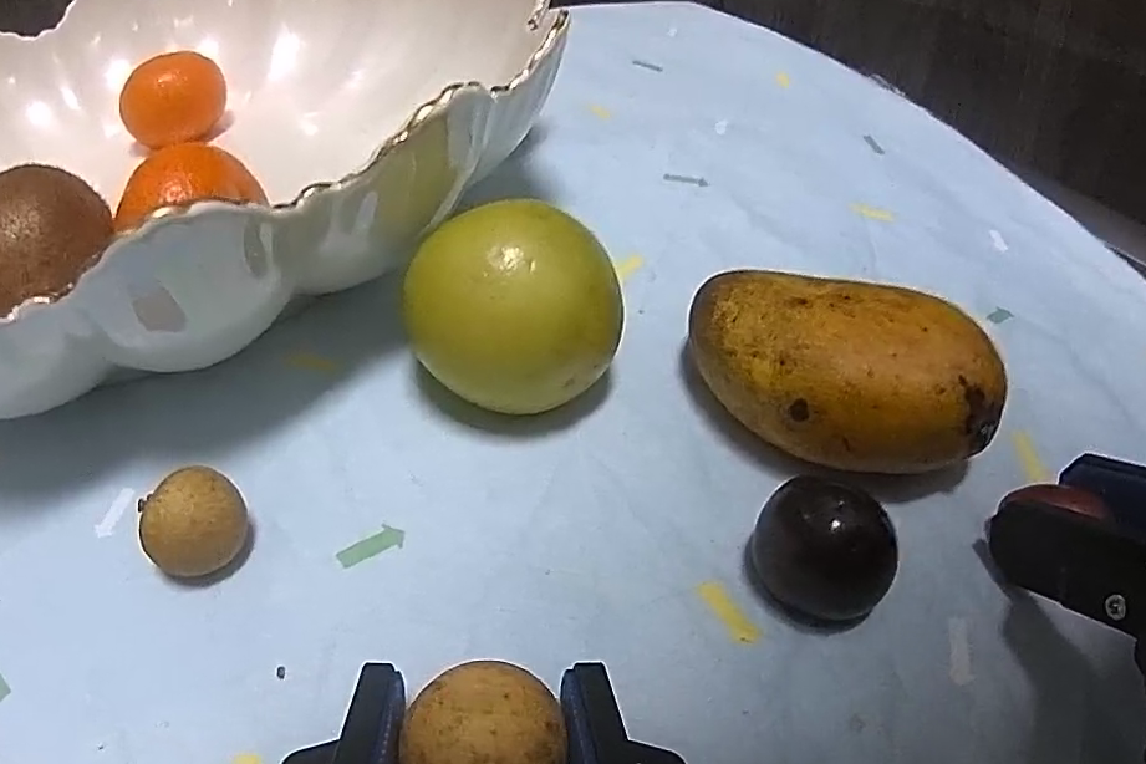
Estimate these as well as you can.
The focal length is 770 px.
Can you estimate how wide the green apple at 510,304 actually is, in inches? 1.8 inches
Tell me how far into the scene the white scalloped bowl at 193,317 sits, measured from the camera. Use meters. 0.142 meters
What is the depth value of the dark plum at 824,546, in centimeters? 12.5 centimeters
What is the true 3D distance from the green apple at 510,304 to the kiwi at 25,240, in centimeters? 11.2 centimeters
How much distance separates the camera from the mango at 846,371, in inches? 5.5 inches
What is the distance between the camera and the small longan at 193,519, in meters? 0.142 meters
